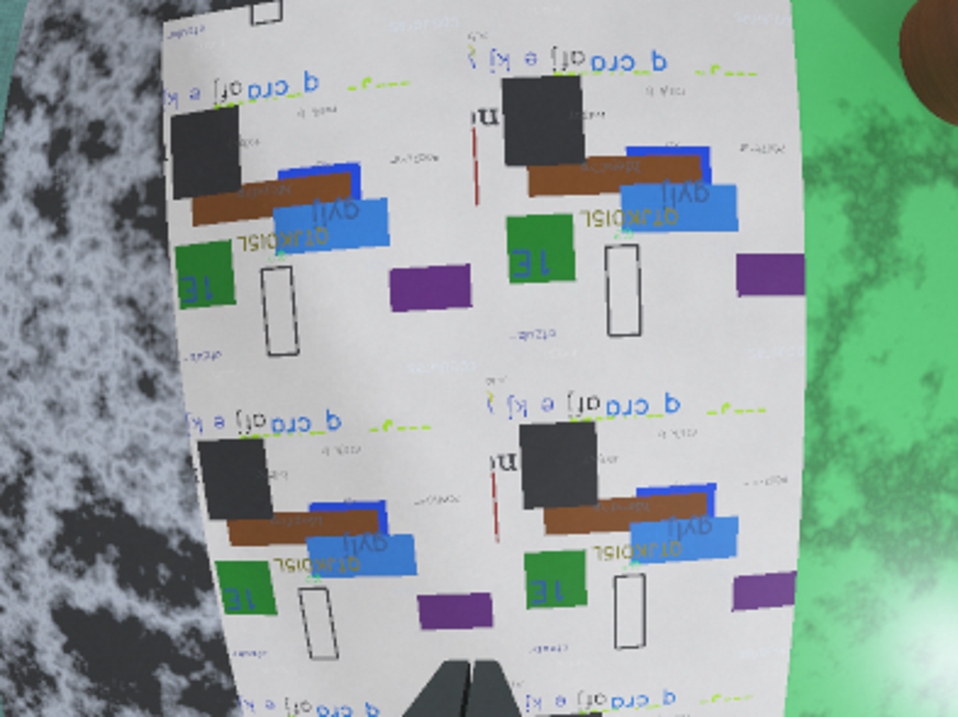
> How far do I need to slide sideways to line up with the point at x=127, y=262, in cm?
left 12.9
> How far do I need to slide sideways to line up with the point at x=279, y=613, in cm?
left 8.3
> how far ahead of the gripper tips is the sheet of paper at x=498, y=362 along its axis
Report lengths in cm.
14.3
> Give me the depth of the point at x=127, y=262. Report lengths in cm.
23.8
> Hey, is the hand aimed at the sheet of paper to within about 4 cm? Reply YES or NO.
YES.
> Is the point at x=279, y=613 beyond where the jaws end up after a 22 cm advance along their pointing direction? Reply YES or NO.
NO.
